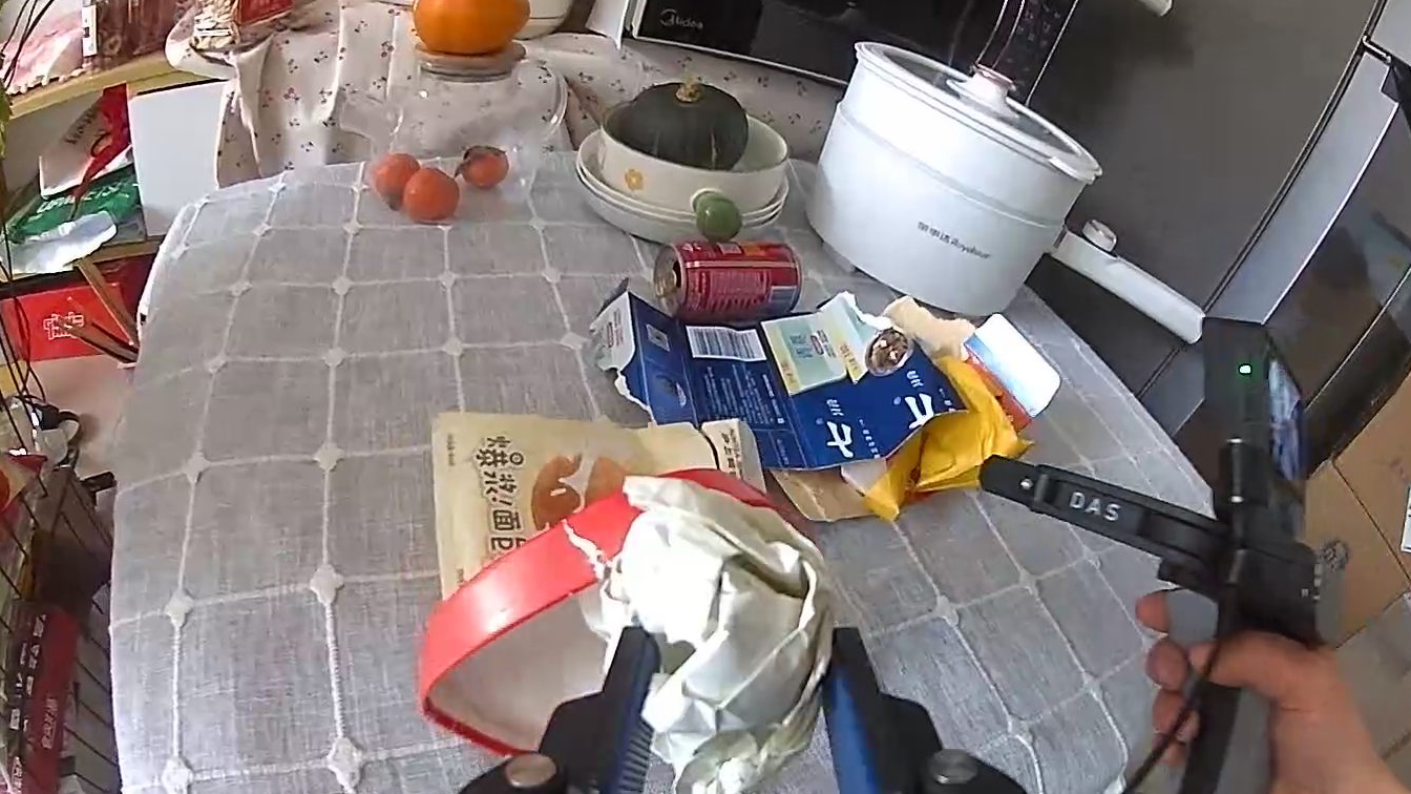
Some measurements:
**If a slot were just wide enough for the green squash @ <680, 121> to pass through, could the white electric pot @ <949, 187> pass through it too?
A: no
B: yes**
A

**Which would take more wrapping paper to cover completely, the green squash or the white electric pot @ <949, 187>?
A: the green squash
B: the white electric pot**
B

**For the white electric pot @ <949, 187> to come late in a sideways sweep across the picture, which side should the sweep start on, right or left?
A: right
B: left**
B

